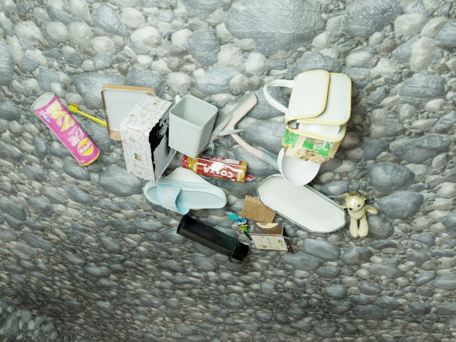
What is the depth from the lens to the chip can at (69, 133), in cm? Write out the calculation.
Opposite edges: (39, 97), (94, 161)
Real span parallel to the image plane: about 22.9 cm
Apparent span = sqrt((94 - 39)^2 + (161 - 97)^2) = 84 px
Focal length: about 440 px
Distance from the camera = focal length * real span / apparent span = 440 * 22.9 / 84 = 120.0 cm
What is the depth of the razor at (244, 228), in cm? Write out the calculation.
Opposite edges: (232, 219), (252, 243)
Real span parallel to the image plane: about 10.1 cm
Apparent span = sqrt((252 - 232)^2 + (243 - 219)^2) = 31 px
Distance from the camera = focal length * real span / apparent span = 440 * 10.1 / 31 = 143.4 cm
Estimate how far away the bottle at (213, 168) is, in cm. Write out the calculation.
Opposite edges: (181, 163), (253, 177)
Real span parallel to the image plane: about 19.8 cm
Apparent span = sqrt((253 - 181)^2 + (177 - 163)^2) = 73 px
Distance from the camera = focal length * real span / apparent span = 440 * 19.8 / 73 = 119.3 cm
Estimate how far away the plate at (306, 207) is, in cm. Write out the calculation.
Opposite edges: (261, 181), (342, 227)
Real span parallel to the image plane: about 25.9 cm
Apparent span = sqrt((342 - 261)^2 + (227 - 181)^2) = 93 px
Distance from the camera = focal length * real span / apparent span = 440 * 25.9 / 93 = 122.5 cm
